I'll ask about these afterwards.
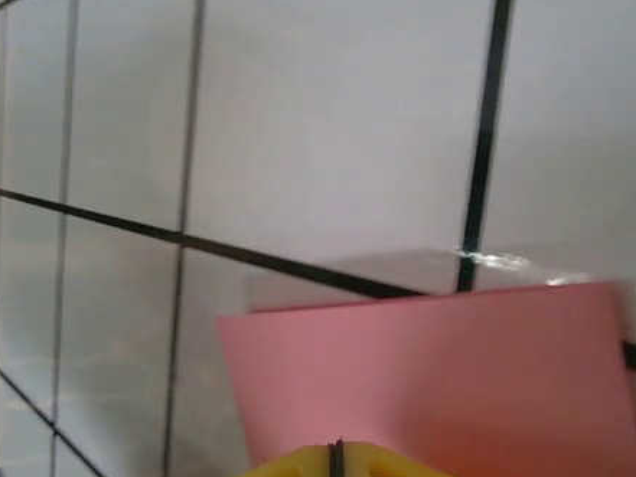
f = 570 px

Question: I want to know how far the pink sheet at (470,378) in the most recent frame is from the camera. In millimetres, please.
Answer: around 99 millimetres

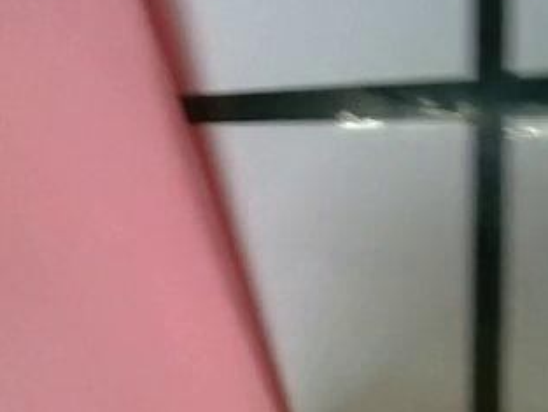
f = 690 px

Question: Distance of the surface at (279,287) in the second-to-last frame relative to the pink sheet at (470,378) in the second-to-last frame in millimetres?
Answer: around 57 millimetres

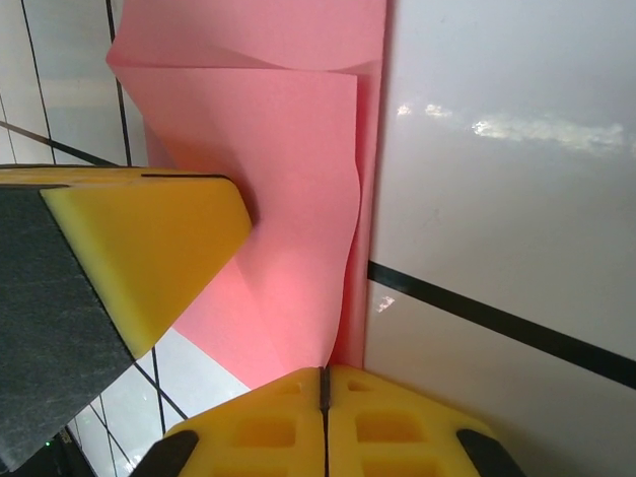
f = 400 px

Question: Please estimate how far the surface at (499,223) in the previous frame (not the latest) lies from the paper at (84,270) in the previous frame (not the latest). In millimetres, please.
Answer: around 79 millimetres

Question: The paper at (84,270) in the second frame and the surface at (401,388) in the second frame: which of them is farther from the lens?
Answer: the paper at (84,270) in the second frame

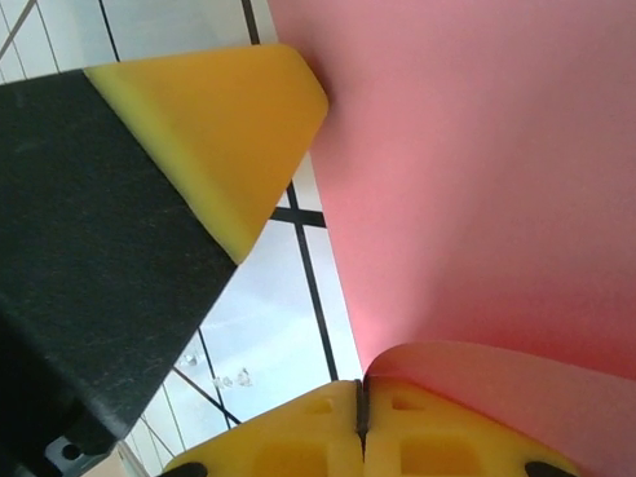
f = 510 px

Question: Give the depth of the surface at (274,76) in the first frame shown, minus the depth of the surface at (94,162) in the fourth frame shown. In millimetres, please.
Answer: 72 millimetres

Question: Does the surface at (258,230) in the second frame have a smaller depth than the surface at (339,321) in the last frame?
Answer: yes

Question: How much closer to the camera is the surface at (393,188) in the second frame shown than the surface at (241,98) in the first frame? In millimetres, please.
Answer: 78 millimetres

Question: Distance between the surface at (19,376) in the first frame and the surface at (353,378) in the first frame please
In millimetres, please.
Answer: around 242 millimetres

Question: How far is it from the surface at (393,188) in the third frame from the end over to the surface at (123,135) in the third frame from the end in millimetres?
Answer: around 49 millimetres

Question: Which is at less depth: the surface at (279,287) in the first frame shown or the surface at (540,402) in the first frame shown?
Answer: the surface at (540,402) in the first frame shown

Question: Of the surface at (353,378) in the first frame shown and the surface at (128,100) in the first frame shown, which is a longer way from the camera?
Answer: the surface at (128,100) in the first frame shown

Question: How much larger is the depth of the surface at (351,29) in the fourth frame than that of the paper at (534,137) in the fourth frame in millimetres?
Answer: around 21 millimetres

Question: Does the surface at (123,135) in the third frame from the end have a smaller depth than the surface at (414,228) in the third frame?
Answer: no

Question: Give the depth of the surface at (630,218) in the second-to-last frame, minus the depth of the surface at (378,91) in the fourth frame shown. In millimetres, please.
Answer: -41 millimetres

